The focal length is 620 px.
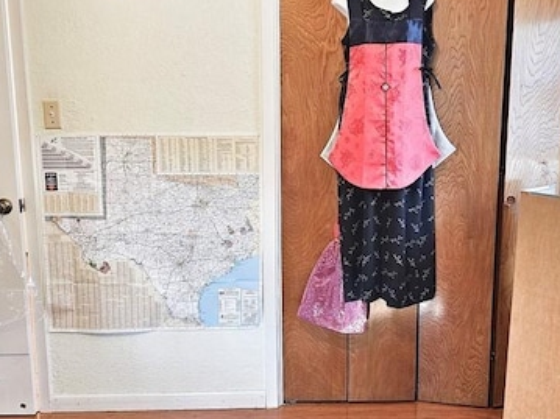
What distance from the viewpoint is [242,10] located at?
2.37 m

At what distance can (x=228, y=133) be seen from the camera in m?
2.44

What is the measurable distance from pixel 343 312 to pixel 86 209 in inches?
43.4

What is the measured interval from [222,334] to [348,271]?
581 mm

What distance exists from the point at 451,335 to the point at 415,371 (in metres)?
0.21

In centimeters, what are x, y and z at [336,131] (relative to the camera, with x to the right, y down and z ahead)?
(22, -30, 242)

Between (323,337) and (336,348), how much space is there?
70 mm

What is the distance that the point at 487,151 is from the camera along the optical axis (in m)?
2.46

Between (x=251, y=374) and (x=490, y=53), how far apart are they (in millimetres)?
1588

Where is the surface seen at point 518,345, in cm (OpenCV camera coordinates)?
(84, 48, 220)

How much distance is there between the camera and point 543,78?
243 cm

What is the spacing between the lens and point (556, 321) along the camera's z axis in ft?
6.75

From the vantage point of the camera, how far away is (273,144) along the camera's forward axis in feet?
8.02

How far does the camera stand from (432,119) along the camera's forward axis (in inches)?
94.2

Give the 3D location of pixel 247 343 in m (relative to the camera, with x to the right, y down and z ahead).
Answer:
(-0.14, 0.56, 2.56)

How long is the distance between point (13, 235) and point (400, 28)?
1.68 meters

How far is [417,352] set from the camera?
2597 mm

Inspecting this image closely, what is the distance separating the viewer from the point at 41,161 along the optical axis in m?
2.43
